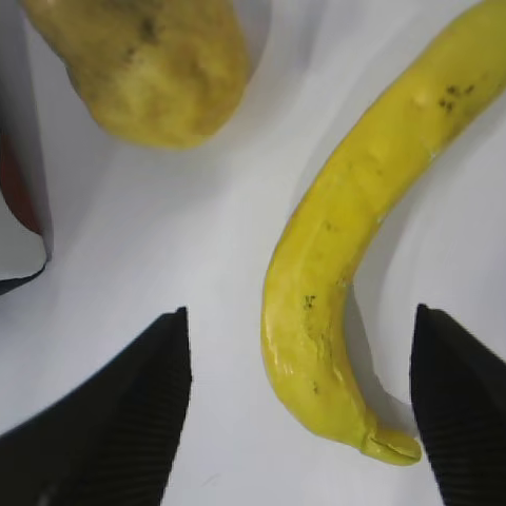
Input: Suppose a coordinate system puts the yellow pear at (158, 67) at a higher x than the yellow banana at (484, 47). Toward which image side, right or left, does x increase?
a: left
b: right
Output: a
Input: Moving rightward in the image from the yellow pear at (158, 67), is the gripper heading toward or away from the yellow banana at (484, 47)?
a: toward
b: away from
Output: a
